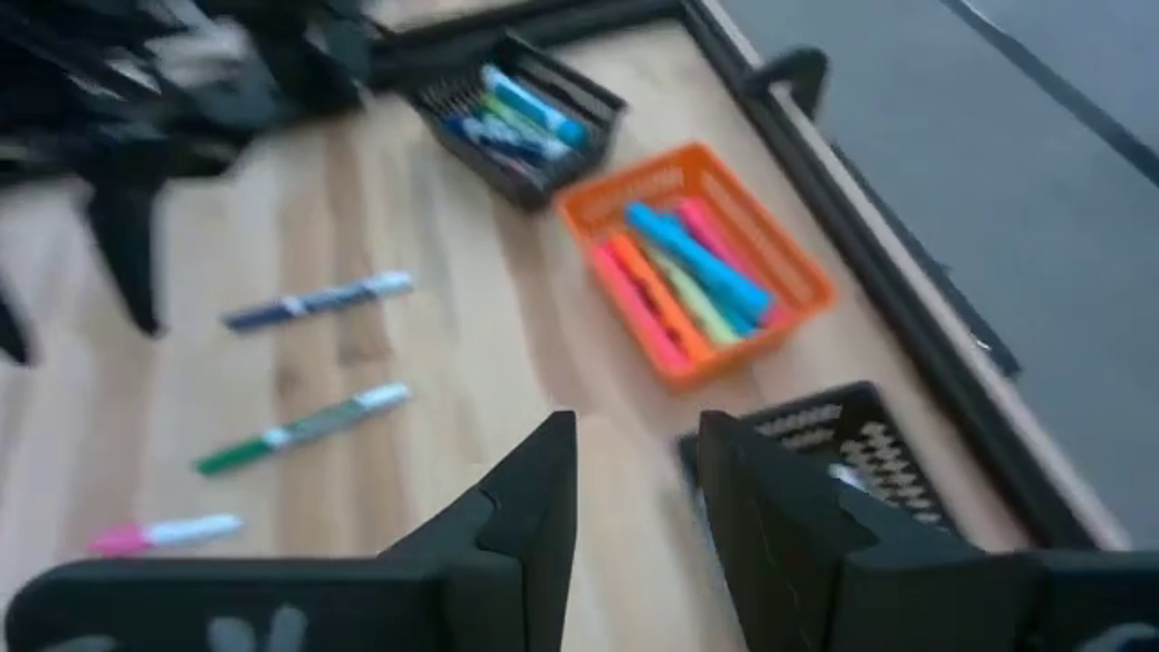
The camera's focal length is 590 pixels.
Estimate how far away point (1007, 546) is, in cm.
30.5
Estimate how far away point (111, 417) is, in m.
0.396
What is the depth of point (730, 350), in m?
0.320
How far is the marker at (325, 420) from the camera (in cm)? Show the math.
True size ≈ 13.7 cm
Opposite edges: (199, 470), (406, 389)
Size in the image = √((406 - 199)² + (470 - 389)²) = 222 px
Depth = focal length × true size / size in the image = 590 × 13.7 / 222 = 36.4 cm
